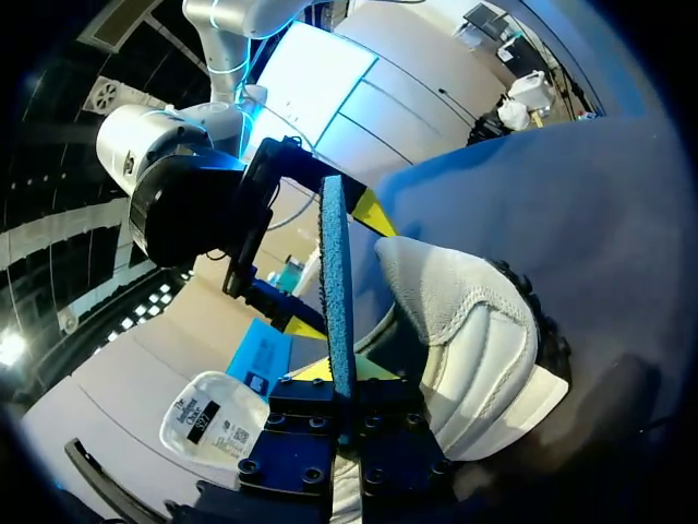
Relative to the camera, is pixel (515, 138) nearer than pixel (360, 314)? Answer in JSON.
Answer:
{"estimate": true}
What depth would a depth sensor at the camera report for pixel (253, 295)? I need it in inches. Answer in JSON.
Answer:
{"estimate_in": 6.9}
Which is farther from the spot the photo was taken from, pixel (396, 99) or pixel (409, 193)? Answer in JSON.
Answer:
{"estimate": "pixel (396, 99)"}
